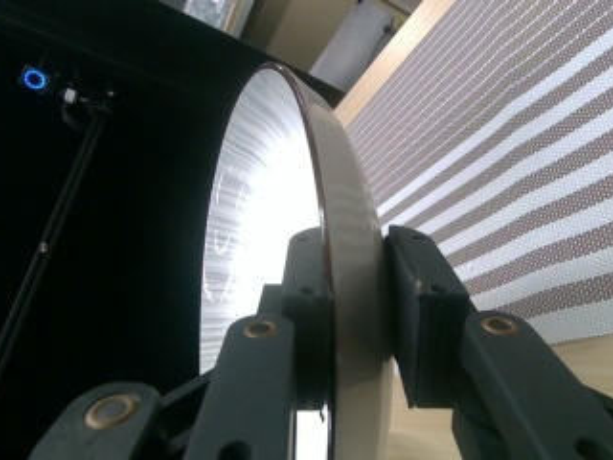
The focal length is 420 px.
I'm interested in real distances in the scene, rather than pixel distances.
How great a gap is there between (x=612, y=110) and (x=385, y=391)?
0.636ft

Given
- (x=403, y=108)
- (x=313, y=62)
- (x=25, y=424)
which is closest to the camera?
(x=403, y=108)

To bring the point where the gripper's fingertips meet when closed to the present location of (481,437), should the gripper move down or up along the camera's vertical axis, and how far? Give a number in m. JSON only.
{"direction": "down", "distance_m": 0.023}

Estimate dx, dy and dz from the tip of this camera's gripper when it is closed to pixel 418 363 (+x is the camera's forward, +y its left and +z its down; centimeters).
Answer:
(-3.7, -0.8, 1.6)

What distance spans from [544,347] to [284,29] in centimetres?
183.0

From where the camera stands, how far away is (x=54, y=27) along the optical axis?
131.5 centimetres

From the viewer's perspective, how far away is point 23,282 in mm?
1226

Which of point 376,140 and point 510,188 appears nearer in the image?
point 510,188

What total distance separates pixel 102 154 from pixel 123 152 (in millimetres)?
65

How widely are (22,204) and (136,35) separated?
0.643 metres

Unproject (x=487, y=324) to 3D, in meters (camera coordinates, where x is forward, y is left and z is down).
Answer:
(0.070, -0.031, 0.016)

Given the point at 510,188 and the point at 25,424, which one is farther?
the point at 25,424

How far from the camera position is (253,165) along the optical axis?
0.704 ft

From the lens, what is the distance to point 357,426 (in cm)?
8.0

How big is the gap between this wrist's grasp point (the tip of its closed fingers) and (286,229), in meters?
0.106

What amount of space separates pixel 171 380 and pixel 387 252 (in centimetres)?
145.6

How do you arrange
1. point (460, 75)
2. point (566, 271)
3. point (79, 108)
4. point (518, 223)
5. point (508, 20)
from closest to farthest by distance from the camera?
point (566, 271) < point (518, 223) < point (508, 20) < point (460, 75) < point (79, 108)

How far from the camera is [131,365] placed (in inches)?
52.63

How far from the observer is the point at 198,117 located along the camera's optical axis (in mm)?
1532

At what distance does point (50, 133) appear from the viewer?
1337 mm

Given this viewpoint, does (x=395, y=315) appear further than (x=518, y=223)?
No

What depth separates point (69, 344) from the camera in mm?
1264

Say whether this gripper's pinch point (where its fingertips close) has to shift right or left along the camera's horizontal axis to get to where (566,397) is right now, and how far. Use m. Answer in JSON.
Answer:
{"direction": "right", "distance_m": 0.021}

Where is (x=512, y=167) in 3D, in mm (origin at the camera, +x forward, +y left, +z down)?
(245, -124, -37)

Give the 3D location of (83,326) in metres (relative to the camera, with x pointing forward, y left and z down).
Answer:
(1.289, 0.685, 0.297)

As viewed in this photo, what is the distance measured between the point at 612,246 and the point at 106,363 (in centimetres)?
141.5

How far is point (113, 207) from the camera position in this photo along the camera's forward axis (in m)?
1.386
